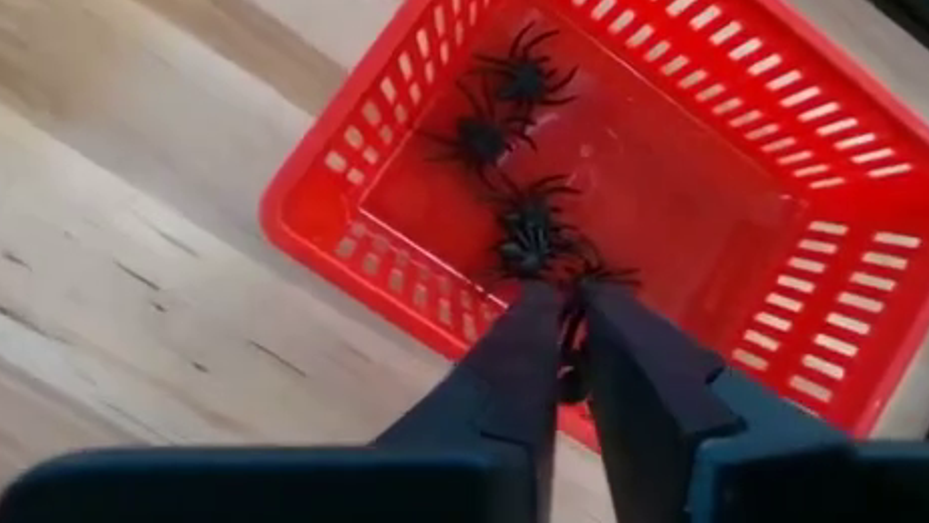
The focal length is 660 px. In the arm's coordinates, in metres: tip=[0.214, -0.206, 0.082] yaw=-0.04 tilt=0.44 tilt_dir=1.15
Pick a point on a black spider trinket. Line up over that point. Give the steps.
Black spider trinket: at (543, 246)
Going straight down, the gripper lands at: (500, 271)
Error right in the picture ≈ 0.013 m
Error up in the picture ≈ 0.008 m
Picture right, in the arm's axes = (cos(yaw), sin(yaw)) = (cos(-0.04), sin(-0.04)) = (0.999, -0.040)
Picture up, in the arm's axes = (-sin(yaw), cos(yaw)) = (0.040, 0.999)
Move = error right × picture right + error up × picture up = 0.013 × (0.999, -0.040) + 0.008 × (0.040, 0.999) = (0.013, 0.007) m
New position = tip + move = (0.214, -0.206) + (0.013, 0.007) = (0.227, -0.199) m
Distance to move = √(0.013² + 0.007²) = 0.015 m
Lined up already (within 0.02 m)? 0.015 < 0.02, so yes
